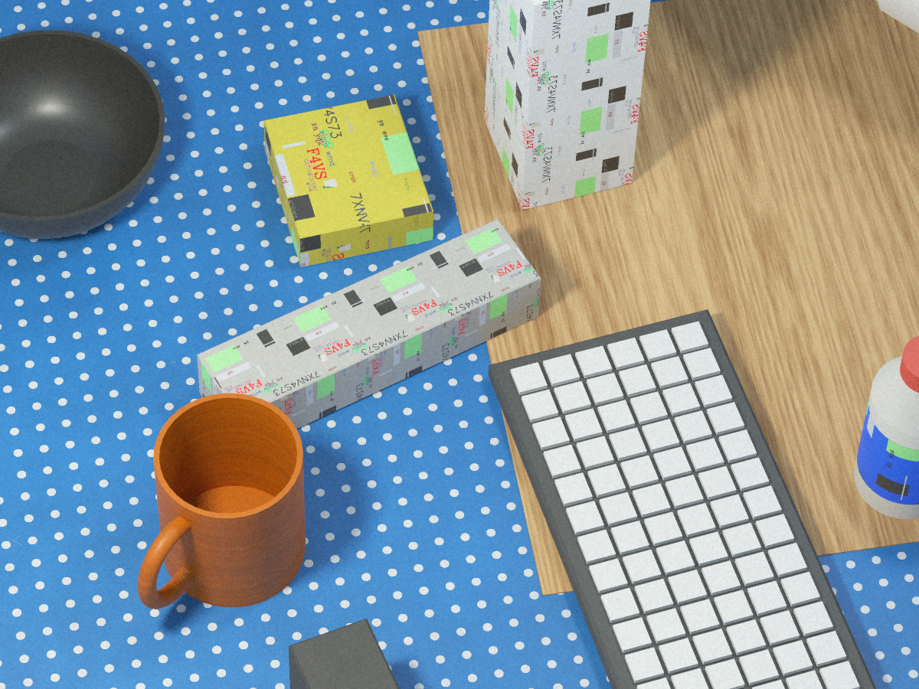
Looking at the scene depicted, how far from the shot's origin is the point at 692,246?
198.8 cm

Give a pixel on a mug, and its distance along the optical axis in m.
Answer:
[226, 476], 1.877 m

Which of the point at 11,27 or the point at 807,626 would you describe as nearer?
the point at 807,626

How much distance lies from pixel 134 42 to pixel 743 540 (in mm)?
496

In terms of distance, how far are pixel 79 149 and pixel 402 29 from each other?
0.211 metres

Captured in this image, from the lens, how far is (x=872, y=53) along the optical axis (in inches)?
81.62

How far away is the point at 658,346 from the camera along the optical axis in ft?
6.323

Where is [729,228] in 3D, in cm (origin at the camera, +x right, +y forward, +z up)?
(15.6, 199.6, 6.7)

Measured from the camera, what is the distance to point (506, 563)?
6.120 feet

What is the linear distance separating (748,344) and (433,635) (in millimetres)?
260

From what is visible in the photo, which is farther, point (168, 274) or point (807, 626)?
point (168, 274)

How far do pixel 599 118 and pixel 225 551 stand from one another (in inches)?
13.56

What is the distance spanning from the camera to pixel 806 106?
80.66 inches

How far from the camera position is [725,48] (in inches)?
81.62

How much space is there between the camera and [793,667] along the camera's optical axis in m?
1.812

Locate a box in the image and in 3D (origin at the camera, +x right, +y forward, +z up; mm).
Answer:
[380,328], at (-44, 1903, 9)

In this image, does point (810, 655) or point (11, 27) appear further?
point (11, 27)

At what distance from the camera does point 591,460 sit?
188.3 cm

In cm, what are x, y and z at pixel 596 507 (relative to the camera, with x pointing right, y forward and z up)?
(7.4, 186.6, -8.8)
